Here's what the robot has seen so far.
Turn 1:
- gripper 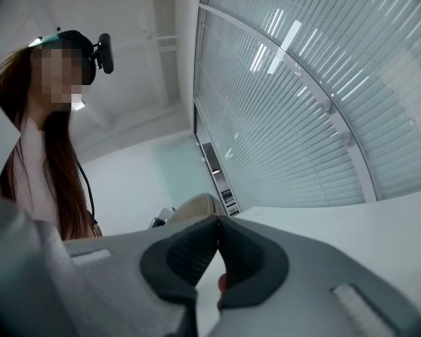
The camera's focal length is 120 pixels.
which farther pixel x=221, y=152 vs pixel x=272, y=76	Pixel x=221, y=152
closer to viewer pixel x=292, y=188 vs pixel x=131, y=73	Pixel x=292, y=188
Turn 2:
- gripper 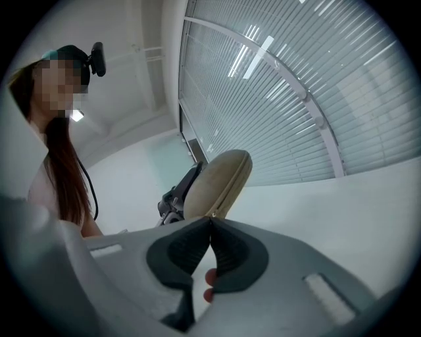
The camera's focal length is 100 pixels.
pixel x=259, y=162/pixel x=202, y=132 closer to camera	Pixel x=259, y=162
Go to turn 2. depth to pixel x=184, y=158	2.22 meters
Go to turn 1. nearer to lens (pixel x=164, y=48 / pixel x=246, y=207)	Pixel x=246, y=207
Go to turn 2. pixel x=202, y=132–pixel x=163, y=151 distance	1.42 meters
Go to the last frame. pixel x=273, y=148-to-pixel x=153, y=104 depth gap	1.88 meters
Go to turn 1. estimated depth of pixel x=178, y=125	2.68 meters
